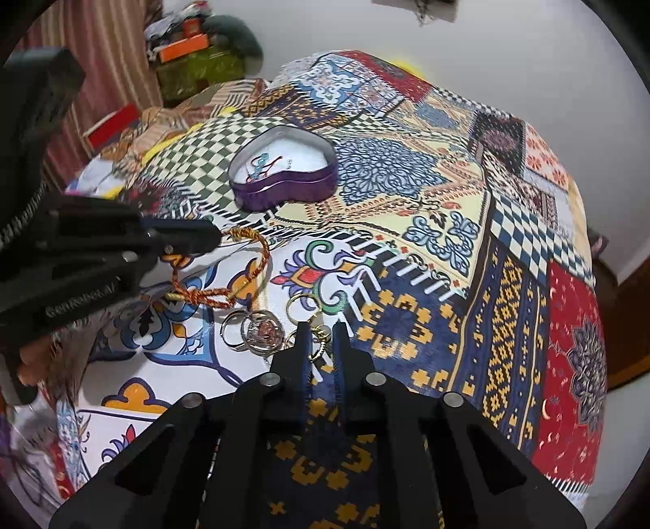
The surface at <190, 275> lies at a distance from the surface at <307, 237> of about 8.0 cm.
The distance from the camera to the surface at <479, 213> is 16.9 cm.
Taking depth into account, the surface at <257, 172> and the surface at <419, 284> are 17.2 cm apart.
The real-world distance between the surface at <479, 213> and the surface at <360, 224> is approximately 10.4 cm.
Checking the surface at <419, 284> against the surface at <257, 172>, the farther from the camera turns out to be the surface at <257, 172>.
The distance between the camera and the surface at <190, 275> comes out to 14.5 cm.
